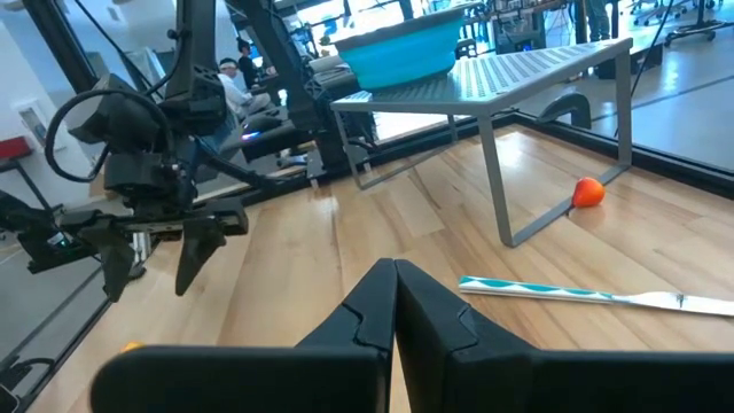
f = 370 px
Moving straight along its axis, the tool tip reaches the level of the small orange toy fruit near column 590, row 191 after 289 mm.
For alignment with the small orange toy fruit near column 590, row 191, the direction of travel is right.
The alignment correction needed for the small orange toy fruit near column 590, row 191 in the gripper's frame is 236 mm right and 68 mm down.
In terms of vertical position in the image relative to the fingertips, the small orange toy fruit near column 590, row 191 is further up.
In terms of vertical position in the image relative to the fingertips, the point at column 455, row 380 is further down.
